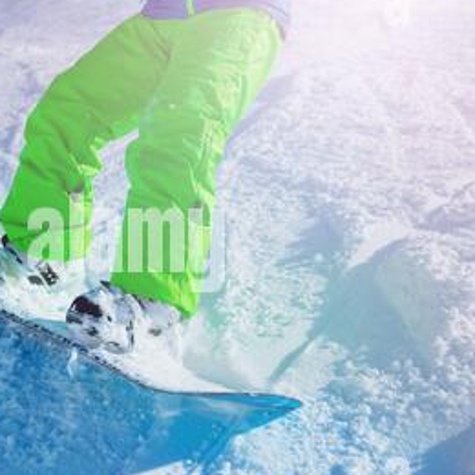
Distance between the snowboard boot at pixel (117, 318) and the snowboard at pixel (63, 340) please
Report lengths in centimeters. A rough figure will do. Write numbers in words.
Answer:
sixteen centimetres
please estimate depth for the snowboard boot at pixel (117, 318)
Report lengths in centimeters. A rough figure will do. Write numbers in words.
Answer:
two hundred forty-two centimetres
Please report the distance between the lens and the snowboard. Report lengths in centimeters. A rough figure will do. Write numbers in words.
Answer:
two hundred forty-eight centimetres
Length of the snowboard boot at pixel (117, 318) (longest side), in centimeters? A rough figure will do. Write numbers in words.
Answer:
twenty-seven centimetres
